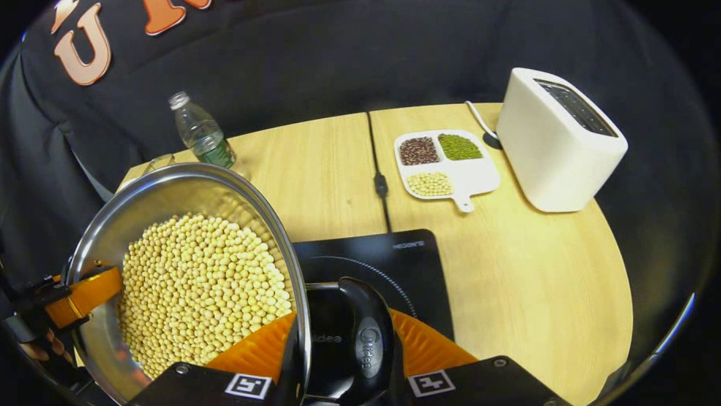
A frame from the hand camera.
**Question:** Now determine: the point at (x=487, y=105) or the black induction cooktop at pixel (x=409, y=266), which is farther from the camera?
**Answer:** the point at (x=487, y=105)

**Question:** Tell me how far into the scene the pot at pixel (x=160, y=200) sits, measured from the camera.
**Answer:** 0.184 m

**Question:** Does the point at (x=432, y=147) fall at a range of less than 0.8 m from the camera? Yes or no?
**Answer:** yes

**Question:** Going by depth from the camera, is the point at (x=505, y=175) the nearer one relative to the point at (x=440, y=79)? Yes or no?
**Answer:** yes

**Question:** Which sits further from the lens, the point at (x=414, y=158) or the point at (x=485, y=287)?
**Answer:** the point at (x=414, y=158)

